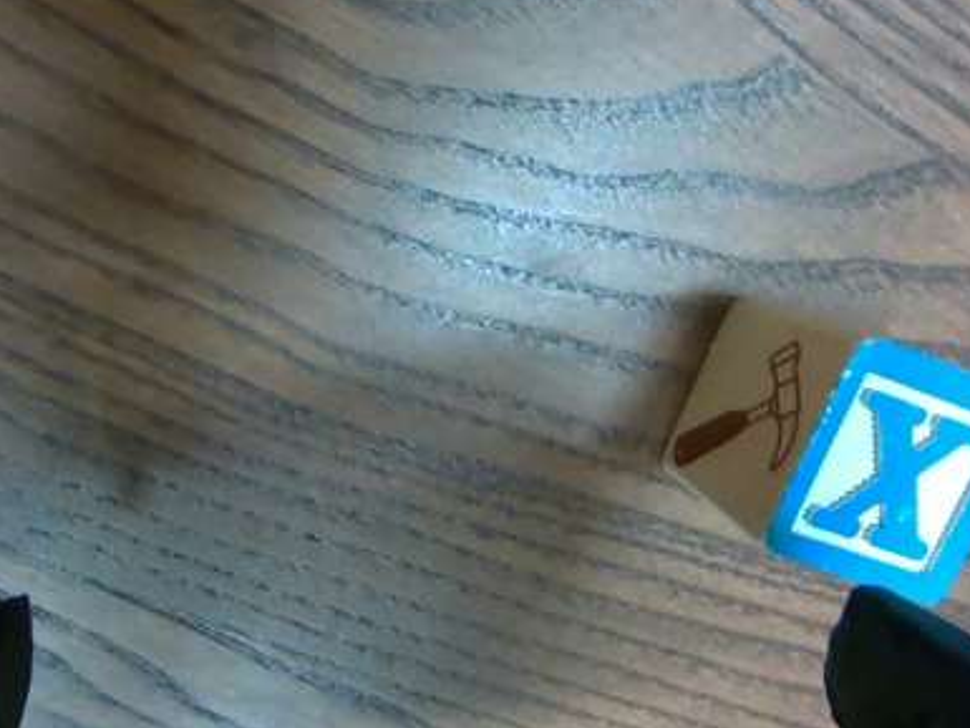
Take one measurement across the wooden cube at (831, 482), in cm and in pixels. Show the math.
Physical size ≈ 3.0 cm
Opposite edges: (799, 559), (889, 343)
Size in pixels = √((889 - 799)² + (559 - 343)²) = 234 px
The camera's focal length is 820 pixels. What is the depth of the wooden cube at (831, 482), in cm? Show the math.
Distance = focal length · physical size / size in pixels = 820 · 3.0 / 234 = 10.5 cm
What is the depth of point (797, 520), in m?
0.106
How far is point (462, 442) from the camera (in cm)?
13.1
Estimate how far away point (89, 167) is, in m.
0.115
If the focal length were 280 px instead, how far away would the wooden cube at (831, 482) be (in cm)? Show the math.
Distance = focal length · physical size / size in pixels = 280 · 3.0 / 234 = 3.6 cm
